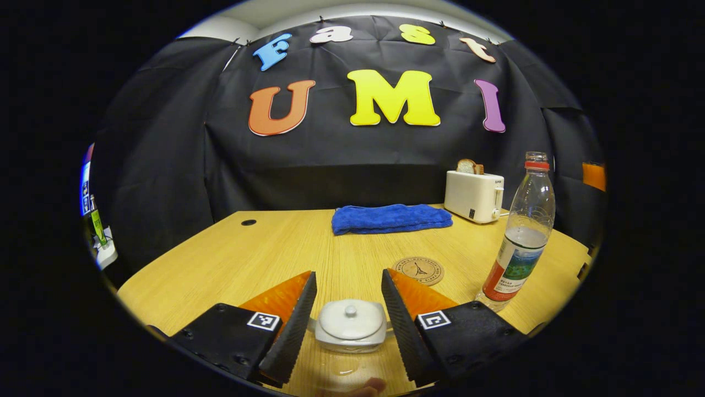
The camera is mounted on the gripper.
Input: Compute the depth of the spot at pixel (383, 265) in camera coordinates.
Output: 288 mm
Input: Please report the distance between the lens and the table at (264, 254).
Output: 320 mm
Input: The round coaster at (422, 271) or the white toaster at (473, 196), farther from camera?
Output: The white toaster
